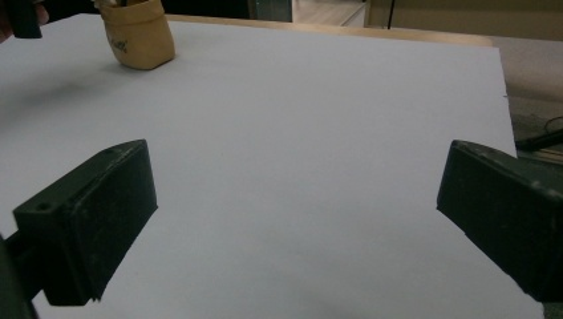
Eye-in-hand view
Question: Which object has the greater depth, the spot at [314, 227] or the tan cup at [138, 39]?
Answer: Farther: the tan cup at [138, 39]

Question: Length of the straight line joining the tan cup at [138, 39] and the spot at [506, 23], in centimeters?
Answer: That's roughly 151.0 cm.

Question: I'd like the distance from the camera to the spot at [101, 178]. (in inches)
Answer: 2.6 in.

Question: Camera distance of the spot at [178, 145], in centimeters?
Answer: 25.1 cm or so.

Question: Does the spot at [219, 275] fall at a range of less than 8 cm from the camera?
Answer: no

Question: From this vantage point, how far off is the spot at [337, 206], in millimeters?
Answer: About 187 mm.

